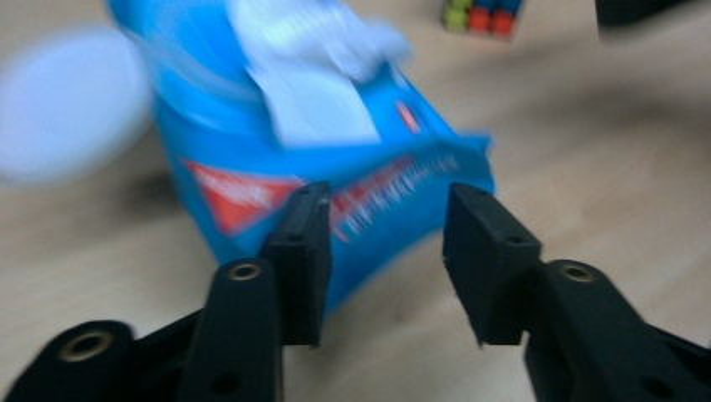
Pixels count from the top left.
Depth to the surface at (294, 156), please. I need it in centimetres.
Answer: The camera is 11cm from the surface at (294, 156).
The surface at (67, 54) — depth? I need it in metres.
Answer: Roughly 0.16m from the viewpoint.
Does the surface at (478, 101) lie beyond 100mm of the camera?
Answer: yes
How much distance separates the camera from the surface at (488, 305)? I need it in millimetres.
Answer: It's roughly 77mm from the lens.
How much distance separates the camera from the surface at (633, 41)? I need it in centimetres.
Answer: Somewhere near 29cm.
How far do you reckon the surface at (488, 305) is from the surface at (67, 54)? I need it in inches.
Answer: Somewhere around 8in.
